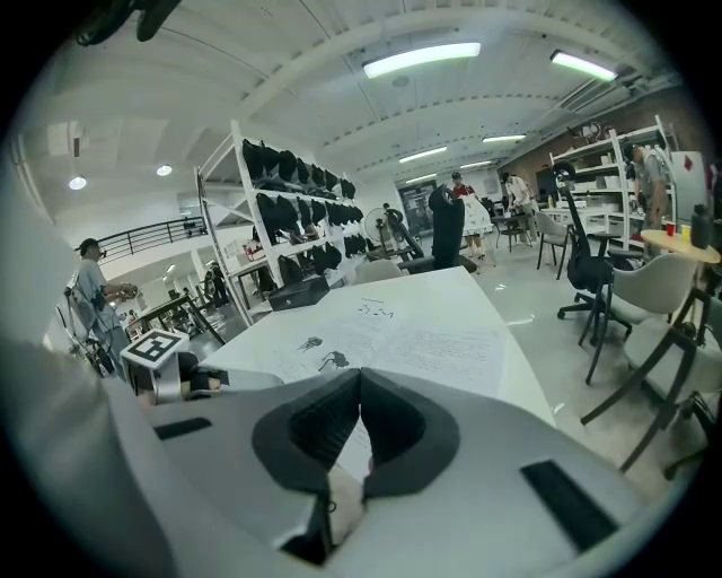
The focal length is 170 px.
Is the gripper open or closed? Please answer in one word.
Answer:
Closed
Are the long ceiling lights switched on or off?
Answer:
Switched on.
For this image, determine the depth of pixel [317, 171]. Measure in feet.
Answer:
4.9
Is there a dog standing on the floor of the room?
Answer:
No, there is not.
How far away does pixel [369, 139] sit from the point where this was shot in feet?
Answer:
9.1
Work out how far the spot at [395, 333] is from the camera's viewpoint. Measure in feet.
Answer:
1.0
